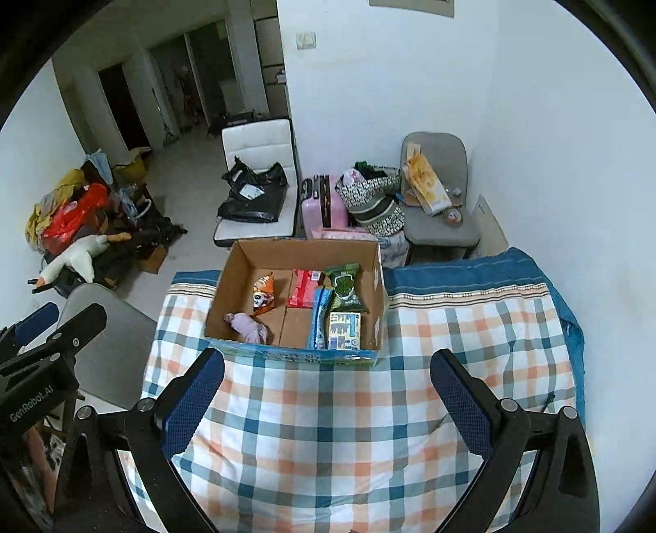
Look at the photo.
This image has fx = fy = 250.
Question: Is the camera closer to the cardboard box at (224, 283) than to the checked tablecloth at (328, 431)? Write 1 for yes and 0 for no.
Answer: 0

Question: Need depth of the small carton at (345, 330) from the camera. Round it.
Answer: Approx. 0.49 meters.

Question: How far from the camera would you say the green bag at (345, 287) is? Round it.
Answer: Approx. 0.55 meters.

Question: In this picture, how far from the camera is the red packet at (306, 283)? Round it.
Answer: Approx. 0.59 meters.

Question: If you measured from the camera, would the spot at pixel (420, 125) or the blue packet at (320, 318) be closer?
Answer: The blue packet at (320, 318).

